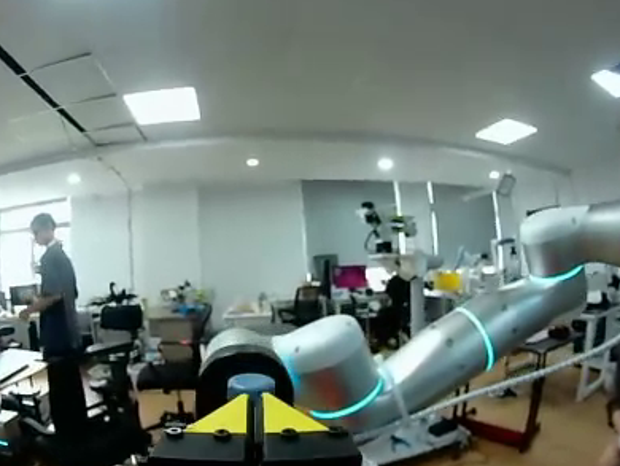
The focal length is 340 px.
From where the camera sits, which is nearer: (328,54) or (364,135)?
(328,54)

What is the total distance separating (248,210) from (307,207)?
92.5 cm

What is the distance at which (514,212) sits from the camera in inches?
222.81

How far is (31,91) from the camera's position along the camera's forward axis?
1.692 m

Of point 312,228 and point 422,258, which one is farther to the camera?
point 312,228

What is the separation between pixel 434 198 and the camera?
5888 mm

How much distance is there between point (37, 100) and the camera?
1.835m

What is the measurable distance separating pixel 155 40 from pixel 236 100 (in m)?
1.102

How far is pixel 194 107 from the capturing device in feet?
8.591

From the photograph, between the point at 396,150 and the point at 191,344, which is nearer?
the point at 191,344

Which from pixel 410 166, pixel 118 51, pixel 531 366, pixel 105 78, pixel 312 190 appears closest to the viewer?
pixel 118 51

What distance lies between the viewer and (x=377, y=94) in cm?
284.8

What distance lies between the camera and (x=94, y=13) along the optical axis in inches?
49.96

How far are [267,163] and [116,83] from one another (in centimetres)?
239.8

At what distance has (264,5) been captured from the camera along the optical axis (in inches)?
63.07

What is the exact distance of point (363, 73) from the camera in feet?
8.130

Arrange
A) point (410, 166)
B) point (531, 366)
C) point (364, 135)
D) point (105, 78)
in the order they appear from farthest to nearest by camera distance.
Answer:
point (410, 166)
point (364, 135)
point (531, 366)
point (105, 78)

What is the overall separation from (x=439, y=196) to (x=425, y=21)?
4472 millimetres

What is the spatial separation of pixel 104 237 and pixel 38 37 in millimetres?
3611

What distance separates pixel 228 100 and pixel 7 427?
3.052m

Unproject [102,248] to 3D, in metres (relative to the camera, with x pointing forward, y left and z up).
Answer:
(4.245, 2.990, -0.174)

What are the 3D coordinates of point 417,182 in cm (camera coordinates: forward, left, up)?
(577.1, -191.9, 92.1)

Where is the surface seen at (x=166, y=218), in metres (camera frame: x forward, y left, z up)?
(4.538, 2.045, 0.235)
